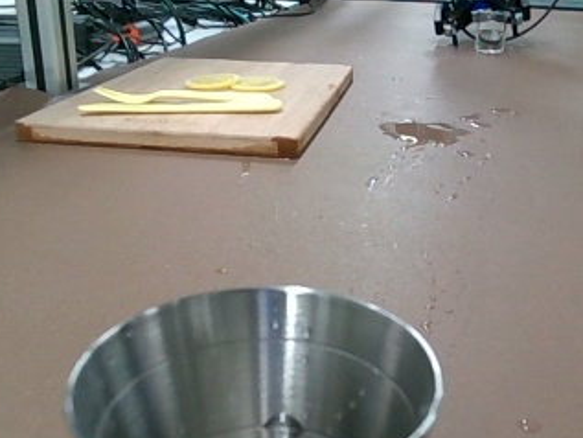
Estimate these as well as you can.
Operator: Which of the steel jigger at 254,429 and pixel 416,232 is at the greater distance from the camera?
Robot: pixel 416,232
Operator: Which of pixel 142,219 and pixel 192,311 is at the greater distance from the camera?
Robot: pixel 142,219
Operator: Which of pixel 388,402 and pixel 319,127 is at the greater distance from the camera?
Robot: pixel 319,127
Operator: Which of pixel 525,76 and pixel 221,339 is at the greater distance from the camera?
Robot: pixel 525,76
